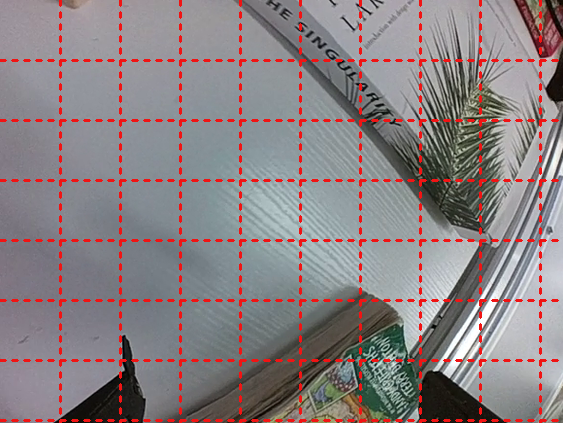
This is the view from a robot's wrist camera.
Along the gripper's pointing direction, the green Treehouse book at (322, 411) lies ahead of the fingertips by 8 centimeters.
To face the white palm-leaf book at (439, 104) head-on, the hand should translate 10 centimeters to the right and 8 centimeters up.
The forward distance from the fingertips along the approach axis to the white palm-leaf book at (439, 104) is 15 centimeters.
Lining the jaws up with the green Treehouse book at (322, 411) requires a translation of 3 centimeters to the right and 13 centimeters down.
